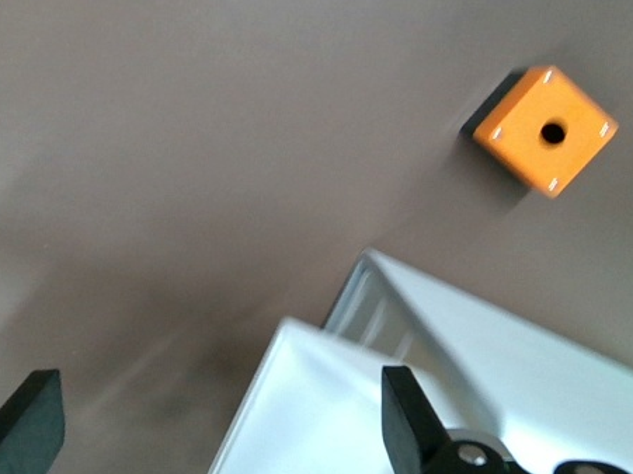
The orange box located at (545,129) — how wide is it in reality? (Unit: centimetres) roughly 9 centimetres
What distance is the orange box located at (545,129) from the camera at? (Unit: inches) roughly 17 inches
